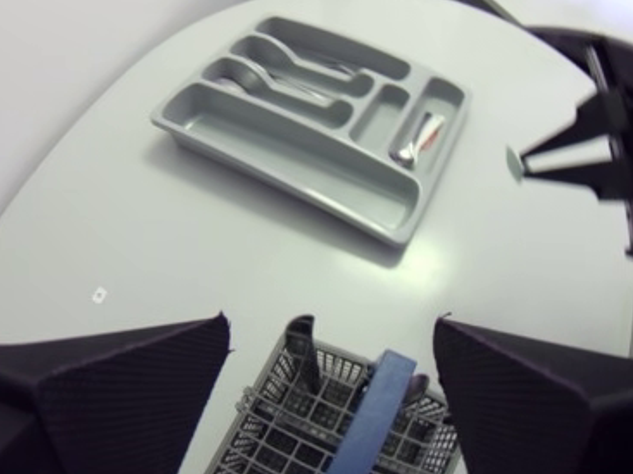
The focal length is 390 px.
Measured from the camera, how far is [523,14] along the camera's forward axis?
70.3cm

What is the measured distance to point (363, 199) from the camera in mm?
462

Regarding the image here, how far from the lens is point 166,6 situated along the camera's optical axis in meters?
0.627

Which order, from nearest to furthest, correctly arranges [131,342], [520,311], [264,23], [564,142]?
[131,342], [564,142], [520,311], [264,23]

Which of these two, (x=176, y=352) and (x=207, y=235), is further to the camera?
(x=207, y=235)

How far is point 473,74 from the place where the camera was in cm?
57.9

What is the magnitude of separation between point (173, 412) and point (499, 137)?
21.98 inches

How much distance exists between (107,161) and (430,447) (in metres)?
0.531

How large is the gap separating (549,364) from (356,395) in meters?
0.224

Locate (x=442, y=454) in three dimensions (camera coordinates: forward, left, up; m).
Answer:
(0.233, -0.085, -0.153)

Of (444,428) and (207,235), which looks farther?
(207,235)

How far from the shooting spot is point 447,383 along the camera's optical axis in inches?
3.57

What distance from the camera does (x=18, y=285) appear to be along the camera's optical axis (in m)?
0.414

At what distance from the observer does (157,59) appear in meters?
0.614

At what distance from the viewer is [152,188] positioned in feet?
1.569

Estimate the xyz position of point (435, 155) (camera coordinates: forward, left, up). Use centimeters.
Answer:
(46.4, -14.8, 10.1)

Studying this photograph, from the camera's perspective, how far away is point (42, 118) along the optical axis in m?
0.495

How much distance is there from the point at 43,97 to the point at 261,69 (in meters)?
0.361

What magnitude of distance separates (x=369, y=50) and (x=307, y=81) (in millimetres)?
106

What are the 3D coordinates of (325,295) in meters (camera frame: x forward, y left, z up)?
(0.408, -0.009, -0.062)

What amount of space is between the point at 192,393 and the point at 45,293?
1.485 ft

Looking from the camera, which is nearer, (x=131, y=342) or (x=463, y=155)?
(x=131, y=342)

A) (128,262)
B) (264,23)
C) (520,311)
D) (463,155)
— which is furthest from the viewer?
(264,23)
